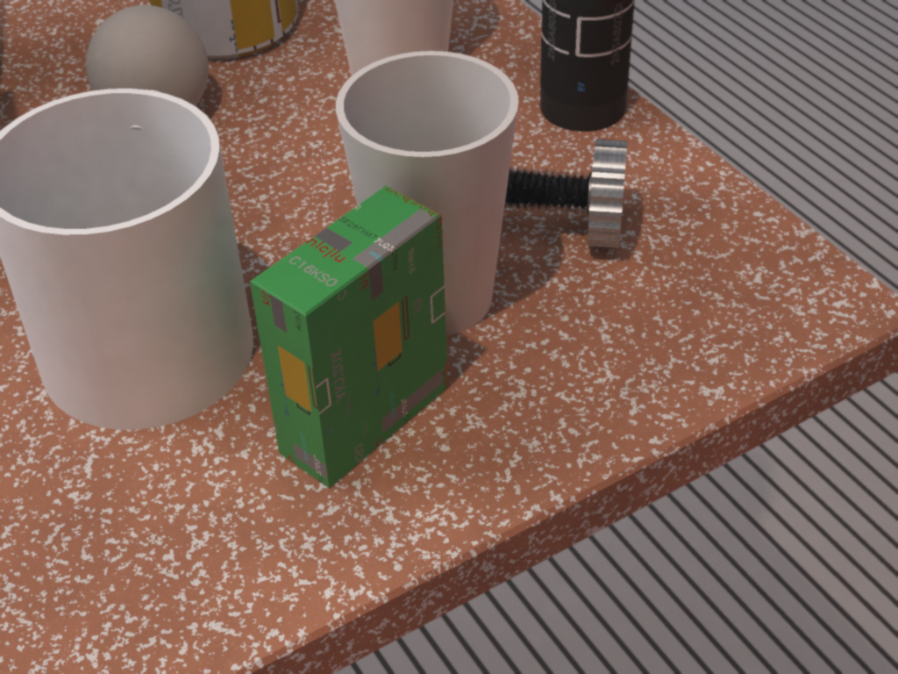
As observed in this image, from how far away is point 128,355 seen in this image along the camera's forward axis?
0.528 meters

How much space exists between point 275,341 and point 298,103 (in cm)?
25.6

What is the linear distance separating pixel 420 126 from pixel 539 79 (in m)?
0.166

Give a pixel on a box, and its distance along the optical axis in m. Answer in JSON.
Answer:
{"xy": [354, 333], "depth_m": 0.496}

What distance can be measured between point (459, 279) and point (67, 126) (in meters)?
0.168

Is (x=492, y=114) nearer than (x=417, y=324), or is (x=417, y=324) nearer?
(x=417, y=324)

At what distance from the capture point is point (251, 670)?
47.7 cm

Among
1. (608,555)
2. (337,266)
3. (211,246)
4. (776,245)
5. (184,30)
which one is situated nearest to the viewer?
(337,266)

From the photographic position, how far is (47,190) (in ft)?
1.842

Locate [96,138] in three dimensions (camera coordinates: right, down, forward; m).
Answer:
(-0.143, -0.080, 0.560)

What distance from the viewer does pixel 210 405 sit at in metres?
0.565

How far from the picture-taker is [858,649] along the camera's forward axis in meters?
1.448

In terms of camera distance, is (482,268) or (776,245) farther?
(776,245)

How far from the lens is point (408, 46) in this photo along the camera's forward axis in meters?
0.695

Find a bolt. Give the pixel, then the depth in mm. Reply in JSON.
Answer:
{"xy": [579, 191], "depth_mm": 615}

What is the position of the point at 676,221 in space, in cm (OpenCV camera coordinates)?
(10.5, -5.3, 64.1)

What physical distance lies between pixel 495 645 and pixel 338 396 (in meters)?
1.007

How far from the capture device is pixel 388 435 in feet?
1.800

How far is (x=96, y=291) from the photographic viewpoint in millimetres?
504
